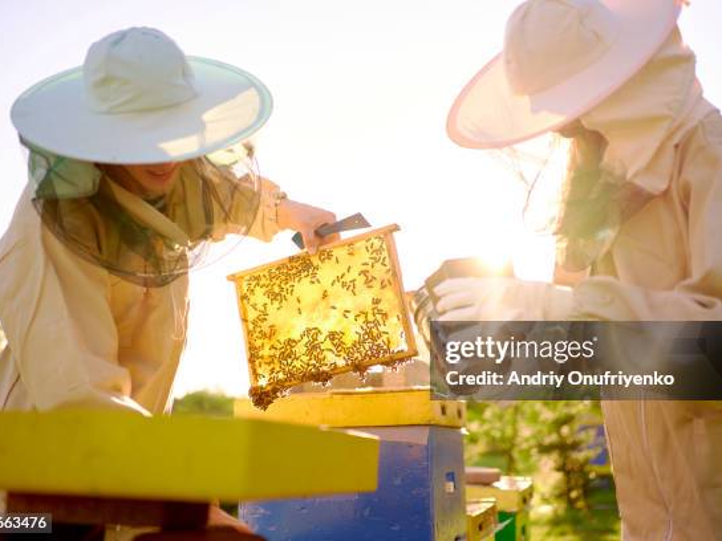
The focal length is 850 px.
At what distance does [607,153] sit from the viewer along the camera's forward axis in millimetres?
2349

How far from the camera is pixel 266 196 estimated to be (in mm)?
3098

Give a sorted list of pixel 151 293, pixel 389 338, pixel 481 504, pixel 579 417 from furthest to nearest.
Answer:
pixel 579 417
pixel 481 504
pixel 389 338
pixel 151 293

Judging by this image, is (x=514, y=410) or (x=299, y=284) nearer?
(x=299, y=284)

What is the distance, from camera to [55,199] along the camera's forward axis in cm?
219

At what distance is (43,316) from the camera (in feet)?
6.69

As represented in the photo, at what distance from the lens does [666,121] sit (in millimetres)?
2223

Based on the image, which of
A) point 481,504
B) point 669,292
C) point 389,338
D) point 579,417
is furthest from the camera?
point 579,417

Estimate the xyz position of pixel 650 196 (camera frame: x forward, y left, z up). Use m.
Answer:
(2.34, -0.79, 0.20)

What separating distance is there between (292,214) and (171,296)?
2.21ft

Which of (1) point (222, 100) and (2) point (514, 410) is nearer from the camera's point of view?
(1) point (222, 100)

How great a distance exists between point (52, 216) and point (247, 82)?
0.74 m

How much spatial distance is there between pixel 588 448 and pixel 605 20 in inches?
354

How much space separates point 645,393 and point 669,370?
0.18 m

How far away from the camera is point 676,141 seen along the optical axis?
2.25 metres

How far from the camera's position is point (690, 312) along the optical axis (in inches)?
80.3

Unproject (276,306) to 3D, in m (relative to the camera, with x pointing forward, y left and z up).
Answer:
(3.08, 0.30, -0.13)

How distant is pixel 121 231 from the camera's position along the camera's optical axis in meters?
2.29

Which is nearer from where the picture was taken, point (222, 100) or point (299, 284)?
point (222, 100)

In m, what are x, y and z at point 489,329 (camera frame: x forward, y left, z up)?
(2.23, -0.33, -0.15)

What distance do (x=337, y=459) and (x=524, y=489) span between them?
3.40 metres

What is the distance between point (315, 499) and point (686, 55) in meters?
1.85

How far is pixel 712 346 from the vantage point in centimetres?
210
